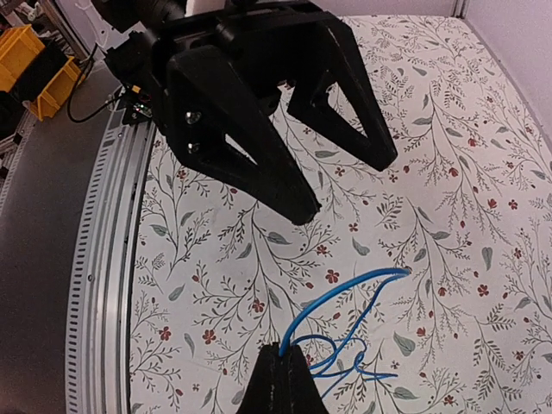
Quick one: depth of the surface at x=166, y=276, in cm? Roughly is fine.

37 cm

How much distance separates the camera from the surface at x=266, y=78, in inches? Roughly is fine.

6 in

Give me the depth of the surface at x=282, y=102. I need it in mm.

471 mm

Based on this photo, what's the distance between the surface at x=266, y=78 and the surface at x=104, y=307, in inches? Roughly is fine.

15 in

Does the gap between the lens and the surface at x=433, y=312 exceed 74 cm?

no

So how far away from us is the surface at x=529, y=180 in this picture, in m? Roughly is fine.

0.34 m

